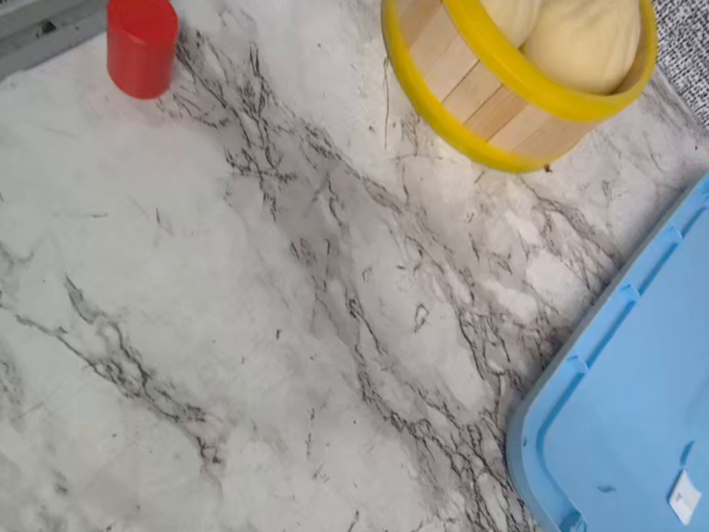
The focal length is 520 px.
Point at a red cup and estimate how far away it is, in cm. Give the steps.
Pixel: (138, 13)
Opposite edges: (107, 41), (176, 43)
Size in the image = √((176 − 107)² + (43 − 41)²) = 69 px
Real size ≈ 3.0 cm
Distance from the camera = focal length × real size / size in the image = 520 × 3.0 / 69 = 22.6 cm
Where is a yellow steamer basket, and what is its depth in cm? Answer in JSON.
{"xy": [477, 90], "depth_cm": 29.0}
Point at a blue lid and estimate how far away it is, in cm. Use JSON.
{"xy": [697, 429], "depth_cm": 34.4}
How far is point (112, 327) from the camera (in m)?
0.226
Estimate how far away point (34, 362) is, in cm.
21.1
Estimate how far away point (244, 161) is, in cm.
26.8
